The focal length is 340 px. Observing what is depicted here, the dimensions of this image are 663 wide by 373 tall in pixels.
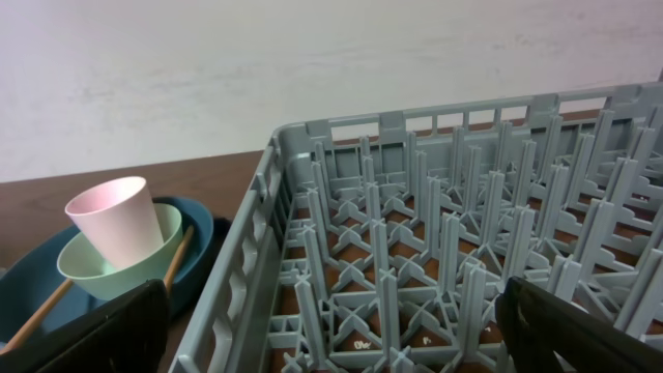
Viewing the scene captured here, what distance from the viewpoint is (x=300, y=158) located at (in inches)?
17.75

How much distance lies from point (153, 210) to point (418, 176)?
0.948 feet

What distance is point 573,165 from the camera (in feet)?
1.17

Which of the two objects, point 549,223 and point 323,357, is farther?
point 549,223

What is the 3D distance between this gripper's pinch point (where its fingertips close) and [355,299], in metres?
0.20

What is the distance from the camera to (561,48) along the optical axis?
1.716 ft

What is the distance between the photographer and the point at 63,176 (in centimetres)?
64.5

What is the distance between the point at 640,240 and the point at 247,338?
0.35 metres

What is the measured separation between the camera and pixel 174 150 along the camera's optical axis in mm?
621

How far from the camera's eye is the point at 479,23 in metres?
0.51

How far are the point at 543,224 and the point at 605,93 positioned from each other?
0.20 m

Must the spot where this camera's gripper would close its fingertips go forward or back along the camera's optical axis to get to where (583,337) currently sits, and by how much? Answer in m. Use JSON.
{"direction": "back", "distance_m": 0.028}

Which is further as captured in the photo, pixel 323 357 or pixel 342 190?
pixel 342 190

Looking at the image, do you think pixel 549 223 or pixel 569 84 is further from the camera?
pixel 569 84

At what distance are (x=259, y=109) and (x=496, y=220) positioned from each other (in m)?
0.41

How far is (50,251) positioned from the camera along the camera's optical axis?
36.3 cm

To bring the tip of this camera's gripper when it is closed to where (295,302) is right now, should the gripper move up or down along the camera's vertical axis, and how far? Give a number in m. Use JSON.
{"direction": "down", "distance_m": 0.072}

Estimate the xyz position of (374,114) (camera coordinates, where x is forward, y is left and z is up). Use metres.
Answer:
(0.424, -0.058, 0.089)

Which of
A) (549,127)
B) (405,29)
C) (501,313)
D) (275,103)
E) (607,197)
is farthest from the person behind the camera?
(275,103)

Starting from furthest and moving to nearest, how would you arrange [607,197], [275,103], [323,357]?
[275,103], [607,197], [323,357]

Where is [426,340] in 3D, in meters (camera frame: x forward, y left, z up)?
(0.254, -0.074, -0.118)

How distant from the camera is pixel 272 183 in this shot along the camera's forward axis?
0.37m

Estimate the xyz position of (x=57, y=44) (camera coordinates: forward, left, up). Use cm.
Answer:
(53.3, 43.4, 22.6)

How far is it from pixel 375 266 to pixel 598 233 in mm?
164

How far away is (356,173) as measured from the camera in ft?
1.48

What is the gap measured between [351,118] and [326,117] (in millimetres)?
164

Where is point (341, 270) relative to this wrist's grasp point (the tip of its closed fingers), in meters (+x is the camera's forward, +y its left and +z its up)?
(0.232, -0.013, -0.049)
